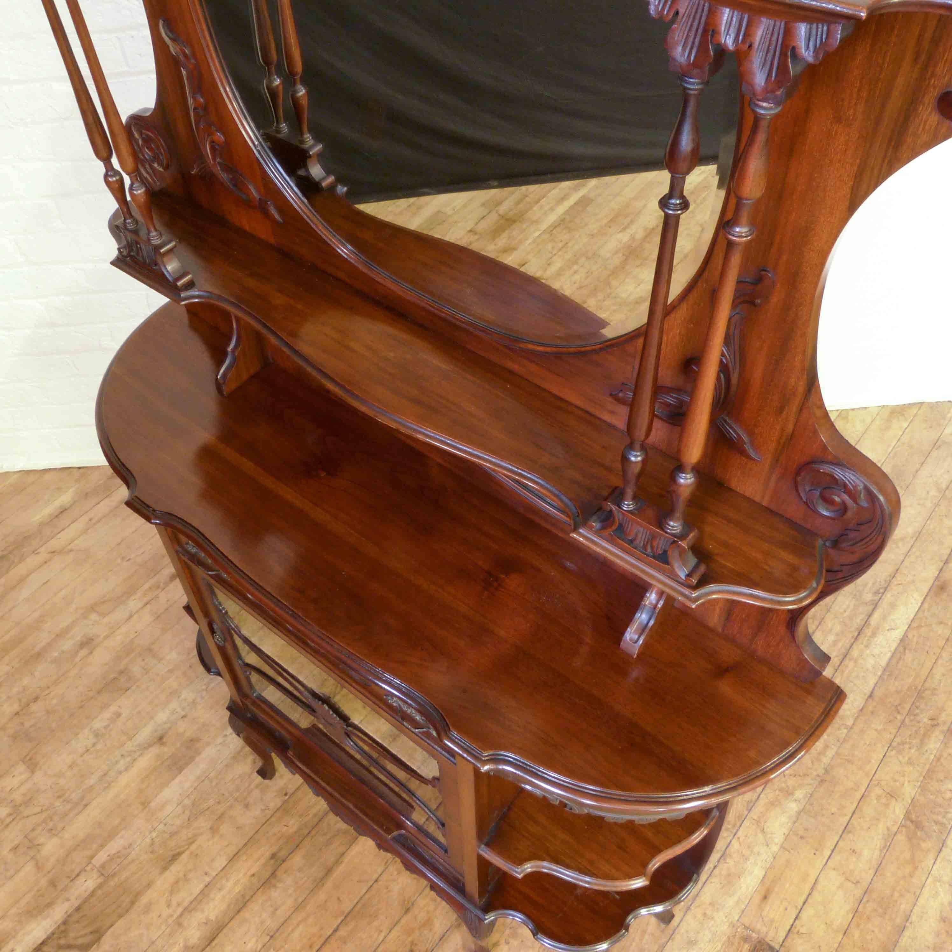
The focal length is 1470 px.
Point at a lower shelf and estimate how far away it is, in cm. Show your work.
Location: (441, 590)
Endpoints: (104, 385), (766, 779)
Size in pixels = sqrt((766 - 104)**2 + (779 - 385)**2) = 770 px
Real size ~ 105.6 cm
Distance from the camera = focal length * real size / size in pixels = 1470 * 105.6 / 770 = 201.6 cm
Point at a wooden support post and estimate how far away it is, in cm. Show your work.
Location: (661, 289)
Endpoints: (626, 509), (695, 79)
Size in pixels = sqrt((695 - 626)**2 + (509 - 79)**2) = 436 px
Real size ~ 46.2 cm
Distance from the camera = focal length * real size / size in pixels = 1470 * 46.2 / 436 = 155.8 cm
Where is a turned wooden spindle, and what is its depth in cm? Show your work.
Location: (723, 308)
Endpoints: (673, 533), (768, 103)
Size in pixels = sqrt((768 - 673)**2 + (533 - 103)**2) = 440 px
Real size ~ 45.8 cm
Distance from the camera = focal length * real size / size in pixels = 1470 * 45.8 / 440 = 153.0 cm
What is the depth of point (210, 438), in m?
2.242
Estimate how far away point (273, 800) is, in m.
2.706
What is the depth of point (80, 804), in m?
2.710
